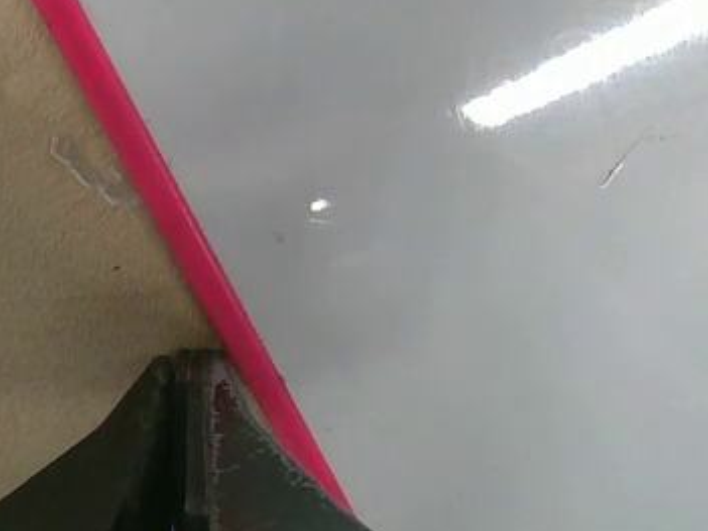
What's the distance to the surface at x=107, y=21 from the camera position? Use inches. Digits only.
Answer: 4.6
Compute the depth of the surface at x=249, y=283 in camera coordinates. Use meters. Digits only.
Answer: 0.140
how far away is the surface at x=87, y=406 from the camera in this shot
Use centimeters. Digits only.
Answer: 14.6
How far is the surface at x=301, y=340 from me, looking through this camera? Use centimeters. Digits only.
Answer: 14.7
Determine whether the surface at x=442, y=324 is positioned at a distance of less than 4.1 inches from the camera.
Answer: Nope
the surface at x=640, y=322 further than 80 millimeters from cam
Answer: Yep
